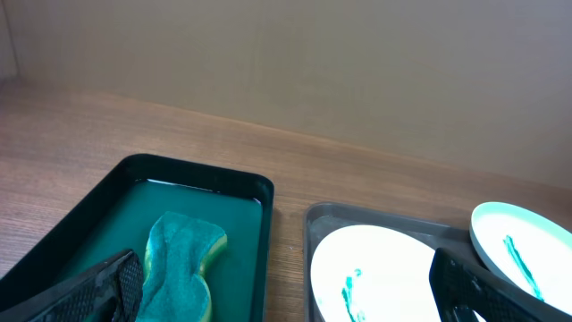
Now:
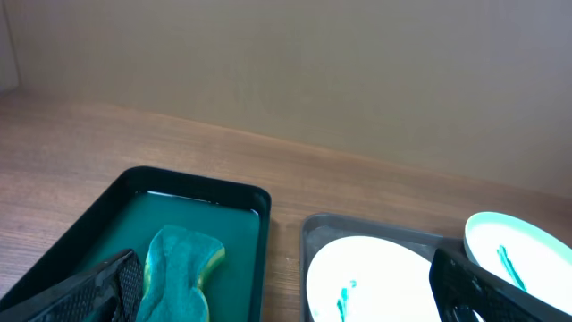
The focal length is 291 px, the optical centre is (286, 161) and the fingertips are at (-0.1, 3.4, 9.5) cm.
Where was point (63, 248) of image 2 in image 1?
[61, 234]
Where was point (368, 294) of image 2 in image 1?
[373, 283]
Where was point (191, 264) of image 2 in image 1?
[193, 251]
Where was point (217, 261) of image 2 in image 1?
[219, 248]
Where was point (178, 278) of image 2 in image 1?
[179, 264]
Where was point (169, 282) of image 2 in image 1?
[170, 268]
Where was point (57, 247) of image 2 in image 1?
[53, 234]
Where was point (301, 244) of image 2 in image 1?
[305, 233]
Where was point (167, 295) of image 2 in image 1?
[168, 281]
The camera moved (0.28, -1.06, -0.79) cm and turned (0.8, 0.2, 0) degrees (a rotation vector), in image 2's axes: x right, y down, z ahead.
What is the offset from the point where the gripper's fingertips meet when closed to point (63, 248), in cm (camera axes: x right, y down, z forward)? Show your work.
In image 1: (61, 234)
Lens distortion: small
Without the rotation = (61, 234) rotated by (-0.8, -0.2, 0) degrees = (59, 239)
Parallax in y = 239 - 248 = -9 px, too small to triangulate
Depth by eye ≈ 25.9 cm
Right of the camera ≈ -20.1 cm
Down from the camera ≈ 7.8 cm
Offset = (right, down, depth) - fingertips = (-20.1, 7.8, 25.9) - (-0.1, 3.4, 9.5) = (-20.0, 4.4, 16.4) cm
Is that point where the fingertips would close? no
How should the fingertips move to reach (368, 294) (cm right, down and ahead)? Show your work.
In image 1: (373, 283)
Lens distortion: small
Without the rotation = (373, 283) rotated by (-0.8, -0.2, 0) degrees = (372, 288)
Parallax in y = 288 - 294 = -6 px, too small to triangulate
Depth by eye ≈ 31.9 cm
Right of the camera ≈ 9.1 cm
Down from the camera ≈ 14.7 cm
Offset = (right, down, depth) - fingertips = (9.1, 14.7, 31.9) - (-0.1, 3.4, 9.5) = (9.2, 11.3, 22.4) cm
Is that point where the fingertips would close? no
